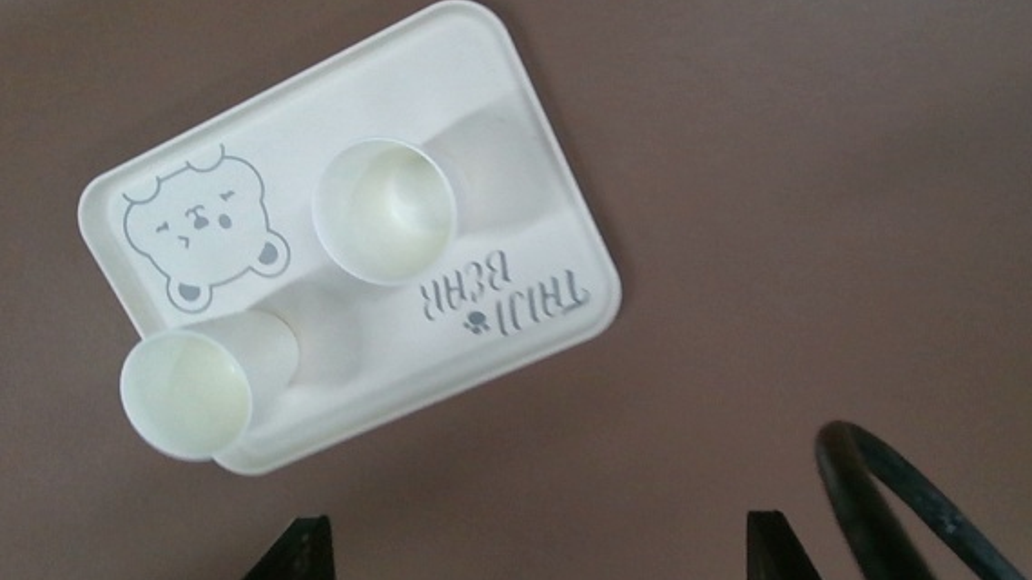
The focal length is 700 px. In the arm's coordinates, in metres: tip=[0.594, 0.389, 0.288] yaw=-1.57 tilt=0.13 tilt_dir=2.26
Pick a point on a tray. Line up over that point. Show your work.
Tray: pixel (526, 287)
Going straight down, the gripper lands at: (607, 275)
Gap right in the image ≈ -0.051 m
Gap up in the image ≈ -0.008 m
Image right, in the arm's axes = (cos(yaw), sin(yaw)) = (cos(-1.57), sin(-1.57)) = (0.001, -1.000)
Image up, in the arm's axes = (-sin(yaw), cos(yaw)) = (1.000, 0.001)
Move = gap right * image right + gap up * image up = -0.051 * (0.001, -1.000) + (-0.008) * (1.000, 0.001) = (-0.008, 0.051) m
Target = tip + move = (0.594, 0.389) + (-0.008, 0.051) = (0.586, 0.440) m
Distance to move = sqrt((-0.008)^2 + 0.051^2) = 0.052 m
Lined up already (within 0.02 m)? 0.052 >= 0.02, so no
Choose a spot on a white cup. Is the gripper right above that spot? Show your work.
White cup: pixel (194, 381)
Going straight down, the gripper lands at: (607, 275)
Gap right in the image ≈ -0.232 m
Gap up in the image ≈ -0.048 m
Image right, in the arm's axes = (cos(yaw), sin(yaw)) = (cos(-1.57), sin(-1.57)) = (0.001, -1.000)
Image up, in the arm's axes = (-sin(yaw), cos(yaw)) = (1.000, 0.001)
Move = gap right * image right + gap up * image up = -0.232 * (0.001, -1.000) + (-0.048) * (1.000, 0.001) = (-0.048, 0.232) m
Target = tip + move = (0.594, 0.389) + (-0.048, 0.232) = (0.546, 0.621) m
Distance to move = sqrt((-0.048)^2 + 0.232^2) = 0.237 m
Lined up (within 0.02 m)? 0.237 >= 0.02, so no
